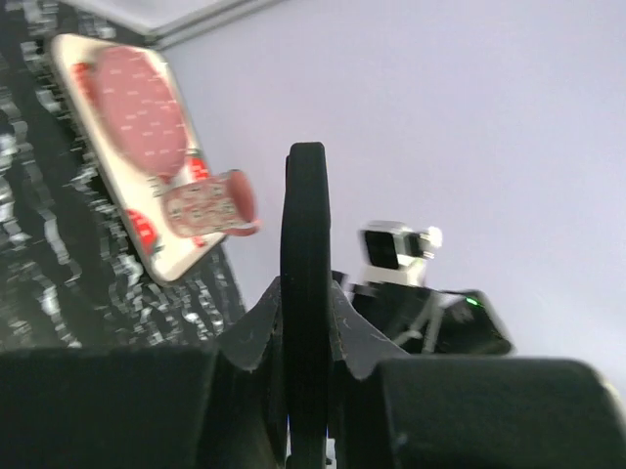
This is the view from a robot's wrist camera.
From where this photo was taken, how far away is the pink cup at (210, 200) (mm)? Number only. 567
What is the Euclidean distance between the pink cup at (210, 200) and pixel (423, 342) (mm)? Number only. 382
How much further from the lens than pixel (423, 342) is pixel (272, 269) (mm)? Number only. 523
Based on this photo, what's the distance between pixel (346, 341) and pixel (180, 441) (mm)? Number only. 58
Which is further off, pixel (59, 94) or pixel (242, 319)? pixel (59, 94)
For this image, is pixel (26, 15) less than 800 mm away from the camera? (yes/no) Yes
